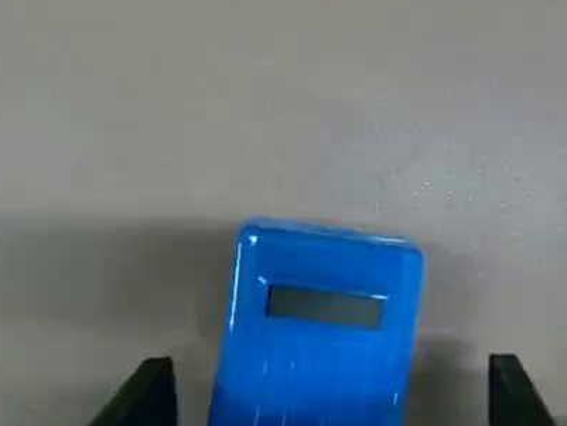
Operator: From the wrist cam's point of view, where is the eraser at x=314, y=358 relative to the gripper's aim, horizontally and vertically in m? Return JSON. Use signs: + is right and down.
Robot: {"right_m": -0.005, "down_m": -0.006}
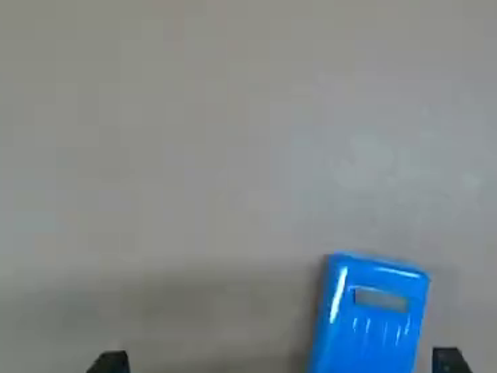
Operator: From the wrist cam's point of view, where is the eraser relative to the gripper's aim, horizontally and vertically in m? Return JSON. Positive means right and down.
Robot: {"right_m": 0.033, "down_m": 0.060}
